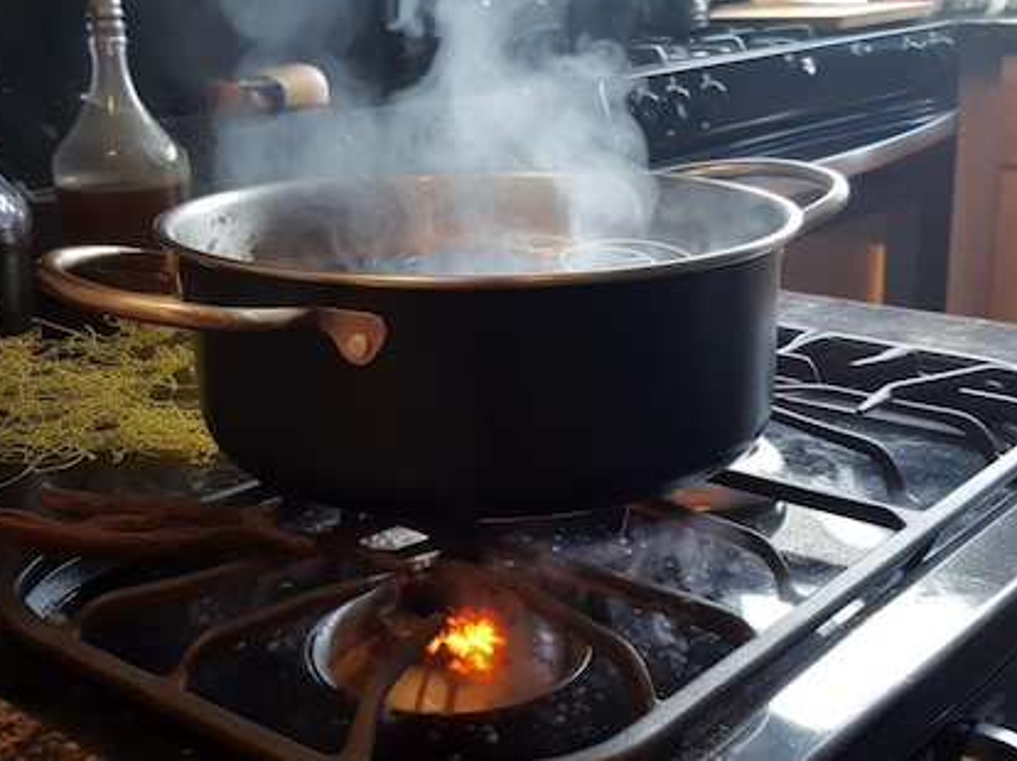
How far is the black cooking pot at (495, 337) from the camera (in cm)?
57.0
